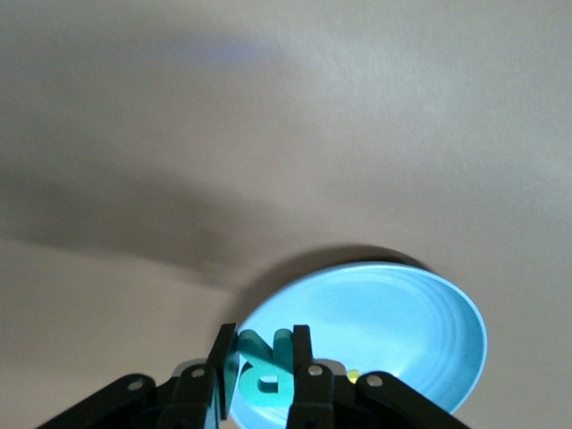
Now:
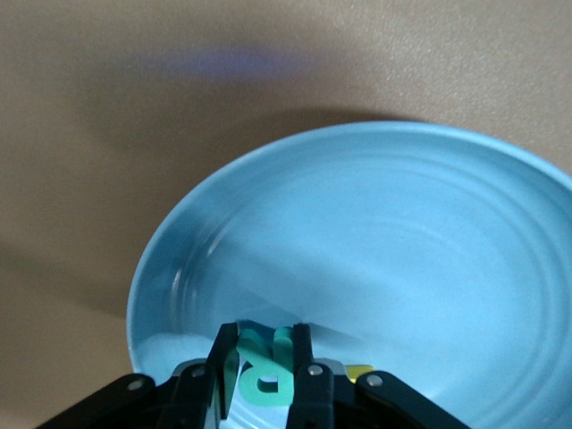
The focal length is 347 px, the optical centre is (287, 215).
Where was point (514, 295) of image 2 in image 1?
[428, 323]
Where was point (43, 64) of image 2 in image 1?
[163, 244]
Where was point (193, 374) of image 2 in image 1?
on the gripper
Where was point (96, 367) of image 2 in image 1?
hidden
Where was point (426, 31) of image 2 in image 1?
[371, 211]
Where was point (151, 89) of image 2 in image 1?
[228, 250]
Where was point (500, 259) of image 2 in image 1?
[419, 308]
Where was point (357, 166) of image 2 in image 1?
[343, 277]
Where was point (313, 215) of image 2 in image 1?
[321, 301]
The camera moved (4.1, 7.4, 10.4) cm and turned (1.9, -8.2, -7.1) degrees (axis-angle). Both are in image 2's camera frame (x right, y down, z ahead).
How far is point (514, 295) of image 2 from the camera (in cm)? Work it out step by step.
In image 1: (428, 323)
Lens distortion: small
Corrected for the turn = (428, 323) rotated by (-1.9, 8.2, 7.1) degrees = (475, 365)
Parallax in y = 365 - 295 = 70 px
Pixels from centre = 365 - 215 = 150 px
Depth = (focal length × move down - pixels from centre × move ahead) / parallax = (347 × 7.4 - 150 × 10.4) / 70 = (2567.8 - 1560) / 70 = 1007.8 / 70 = 14.4 cm
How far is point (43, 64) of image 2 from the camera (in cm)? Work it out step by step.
In image 1: (163, 244)
Lens distortion: small
Corrected for the turn = (163, 244) rotated by (-1.9, 8.2, 7.1) degrees = (213, 242)
Parallax in y = 242 - 64 = 178 px
Pixels from centre = 242 - 215 = 27 px
Depth = (focal length × move down - pixels from centre × move ahead) / parallax = (347 × 7.4 - 27 × 10.4) / 178 = (2567.8 - 280.8) / 178 = 2287 / 178 = 12.8 cm
